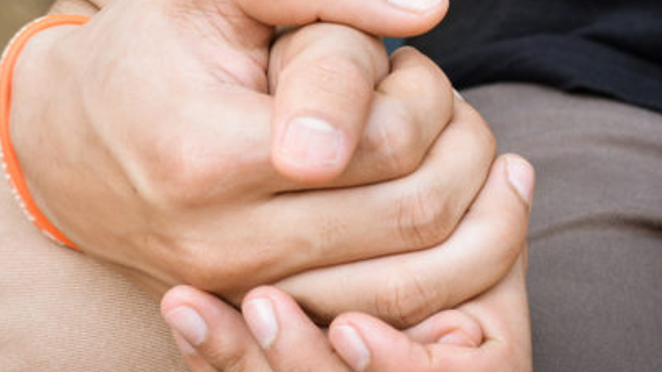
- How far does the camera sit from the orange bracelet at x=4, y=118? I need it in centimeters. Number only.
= 44.3
